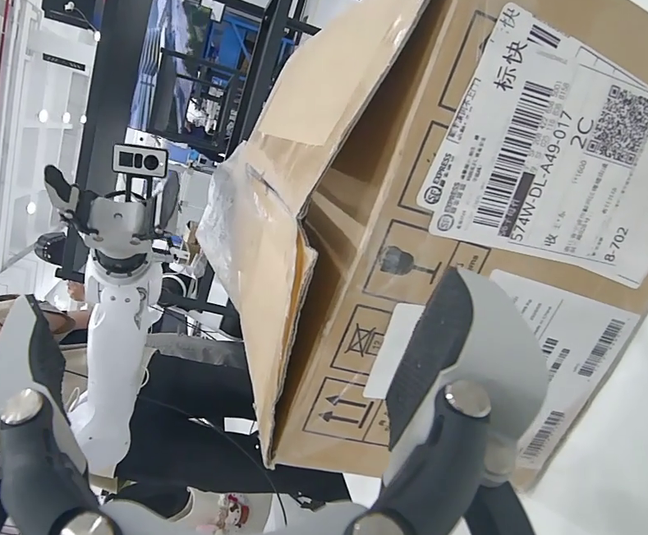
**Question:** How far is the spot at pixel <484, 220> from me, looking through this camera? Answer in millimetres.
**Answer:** 177 millimetres

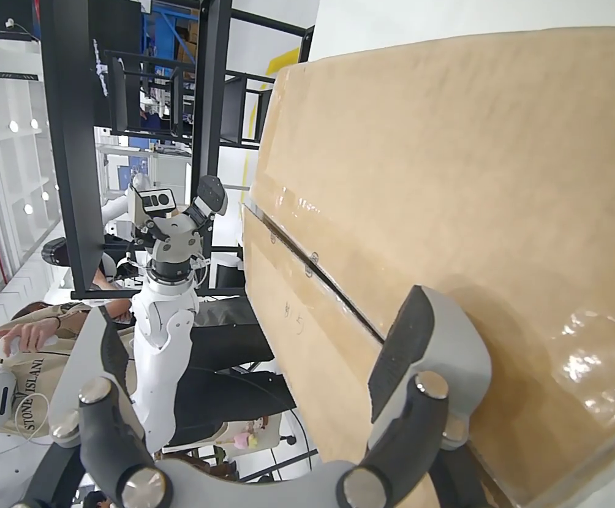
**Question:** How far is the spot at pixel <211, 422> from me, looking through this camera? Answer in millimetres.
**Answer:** 818 millimetres

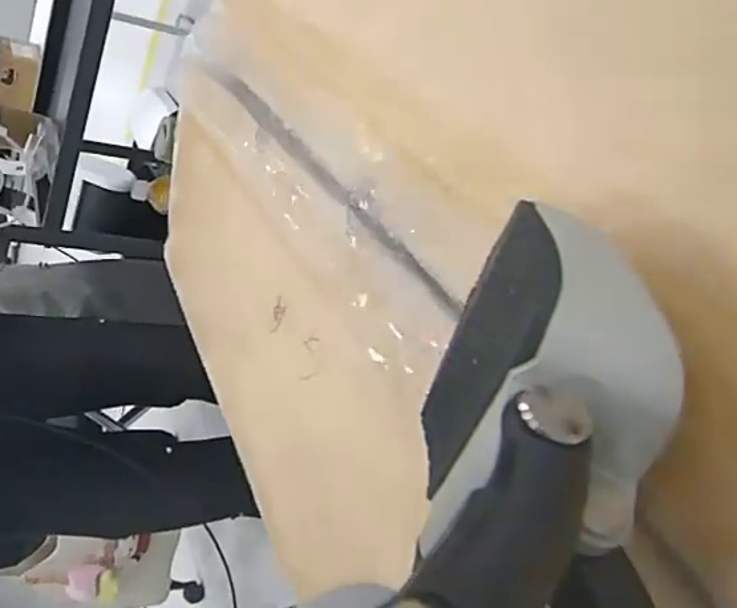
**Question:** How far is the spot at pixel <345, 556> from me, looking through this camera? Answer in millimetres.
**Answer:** 214 millimetres

